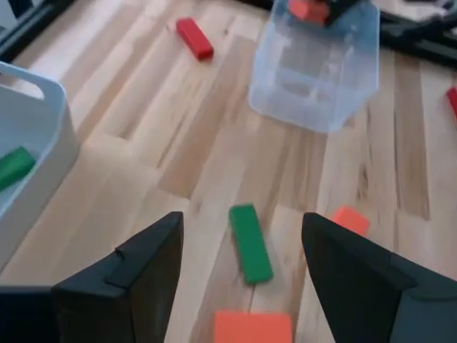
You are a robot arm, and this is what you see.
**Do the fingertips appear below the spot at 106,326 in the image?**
No

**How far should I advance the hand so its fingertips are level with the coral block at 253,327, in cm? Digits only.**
9.1

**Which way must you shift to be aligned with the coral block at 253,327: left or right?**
right

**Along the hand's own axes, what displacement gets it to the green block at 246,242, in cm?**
right: 1.4, down: 10.5, forward: 15.7

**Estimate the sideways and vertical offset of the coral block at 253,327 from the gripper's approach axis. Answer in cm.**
right: 1.6, down: 14.1

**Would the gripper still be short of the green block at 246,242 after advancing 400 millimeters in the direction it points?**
No

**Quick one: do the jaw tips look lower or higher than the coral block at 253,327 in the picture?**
Higher

